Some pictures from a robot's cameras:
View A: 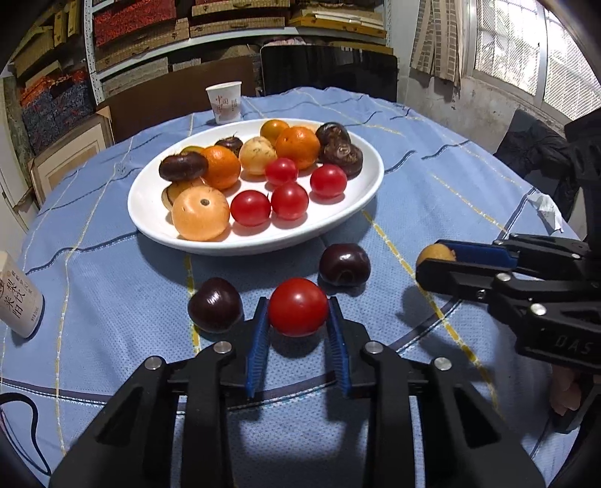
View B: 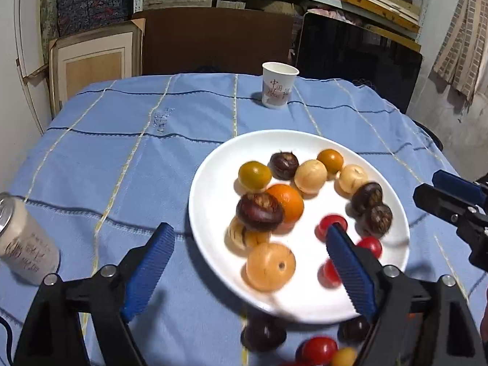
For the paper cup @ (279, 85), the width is 61 mm.
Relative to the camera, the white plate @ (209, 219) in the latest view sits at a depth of 214 mm.
